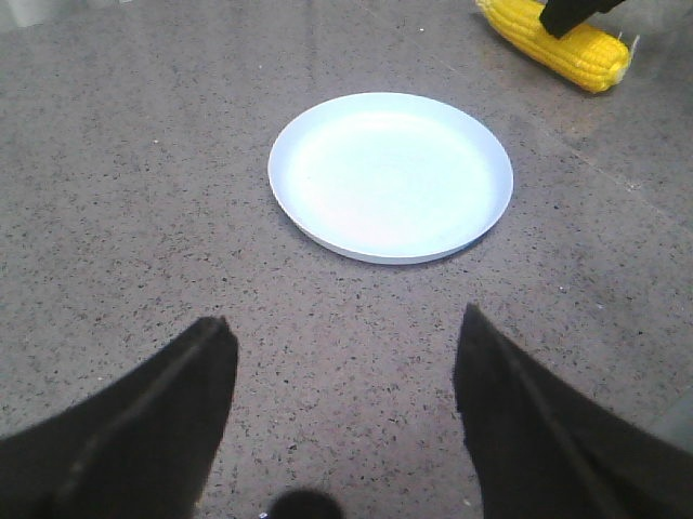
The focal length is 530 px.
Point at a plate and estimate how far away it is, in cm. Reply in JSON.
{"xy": [395, 178], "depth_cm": 41.2}
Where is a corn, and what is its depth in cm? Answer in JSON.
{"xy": [588, 56], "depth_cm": 47.6}
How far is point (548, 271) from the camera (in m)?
0.36
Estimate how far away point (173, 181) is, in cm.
41.1
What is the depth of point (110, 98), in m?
0.48
